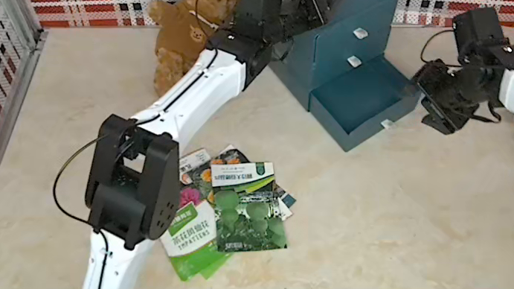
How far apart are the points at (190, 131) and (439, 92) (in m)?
0.40
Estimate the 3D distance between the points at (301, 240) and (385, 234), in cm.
14.5
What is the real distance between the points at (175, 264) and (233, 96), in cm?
33.5
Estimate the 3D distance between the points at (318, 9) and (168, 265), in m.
0.48
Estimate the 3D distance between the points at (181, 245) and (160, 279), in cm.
6.2
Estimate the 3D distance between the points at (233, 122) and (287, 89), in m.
0.14
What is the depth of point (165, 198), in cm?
60.2
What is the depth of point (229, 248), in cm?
88.6
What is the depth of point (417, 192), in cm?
97.9
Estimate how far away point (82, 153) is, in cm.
55.3
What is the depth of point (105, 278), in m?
0.62
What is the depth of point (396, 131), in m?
1.06
